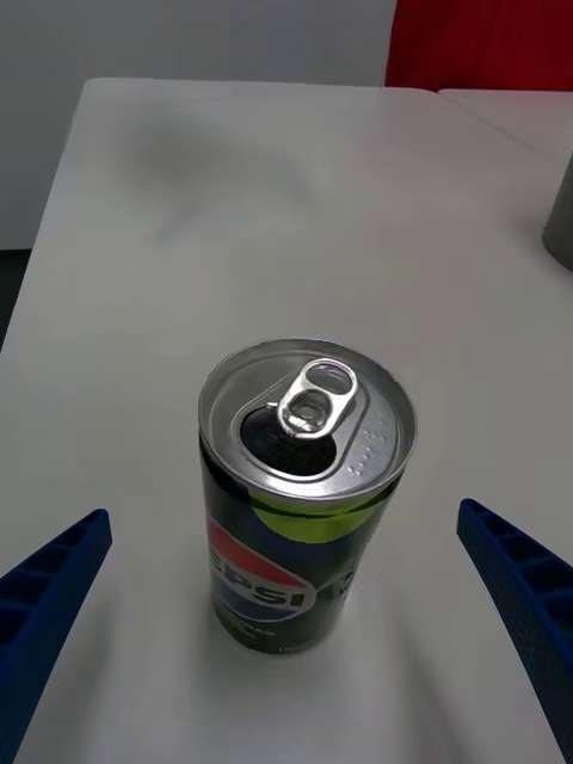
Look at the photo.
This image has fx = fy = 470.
is the can at (295,466) thinner than 3 cm across
=> Nope.
Camera-to-can at (295,466) range? Answer in cm. A rough figure will do.
=> 10
